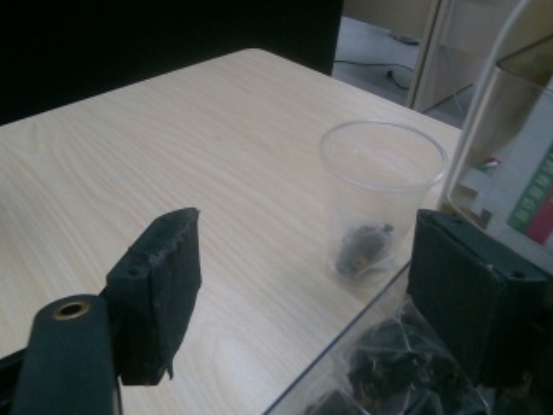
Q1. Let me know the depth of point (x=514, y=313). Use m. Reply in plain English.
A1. The range from the camera to point (x=514, y=313) is 0.069 m.

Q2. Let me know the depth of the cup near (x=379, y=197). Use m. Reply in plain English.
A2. The range from the camera to the cup near (x=379, y=197) is 0.198 m.

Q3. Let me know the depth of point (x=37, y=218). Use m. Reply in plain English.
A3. The range from the camera to point (x=37, y=218) is 0.307 m.

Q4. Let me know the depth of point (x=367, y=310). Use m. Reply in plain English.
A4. The range from the camera to point (x=367, y=310) is 0.158 m.

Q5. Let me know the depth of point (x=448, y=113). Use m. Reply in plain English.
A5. The range from the camera to point (x=448, y=113) is 1.640 m.

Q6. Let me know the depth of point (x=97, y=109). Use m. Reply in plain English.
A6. The range from the camera to point (x=97, y=109) is 0.442 m.

